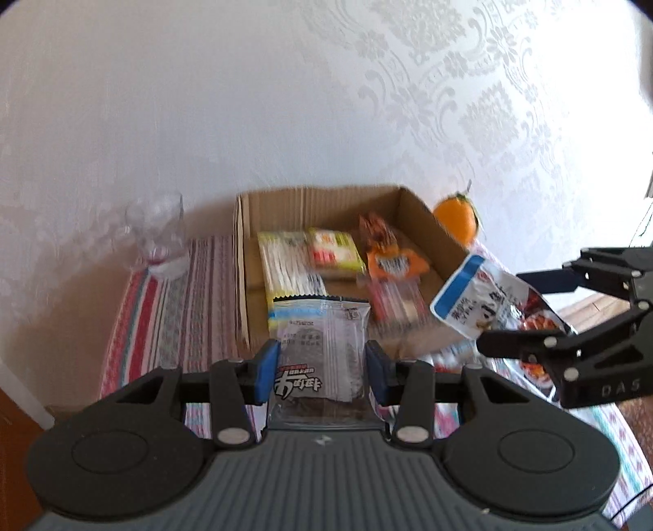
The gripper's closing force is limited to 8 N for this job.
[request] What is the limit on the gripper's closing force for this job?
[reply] 8 N
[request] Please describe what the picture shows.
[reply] A black robotic gripper holds a packaged item in front of an open cardboard box containing several packets, set on a striped cloth against a pale wall with a floral pattern, while another black robotic arm at the right holds a second packet.
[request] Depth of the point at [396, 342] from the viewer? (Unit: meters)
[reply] 0.249 m
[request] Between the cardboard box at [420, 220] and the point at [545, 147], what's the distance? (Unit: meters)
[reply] 0.422 m
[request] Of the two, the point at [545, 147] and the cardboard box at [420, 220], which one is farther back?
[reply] the point at [545, 147]
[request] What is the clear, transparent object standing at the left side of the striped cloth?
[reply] It appears to be a drinking glass.
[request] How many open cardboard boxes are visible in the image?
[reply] One box
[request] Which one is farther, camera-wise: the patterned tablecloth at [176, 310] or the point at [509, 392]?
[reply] the patterned tablecloth at [176, 310]
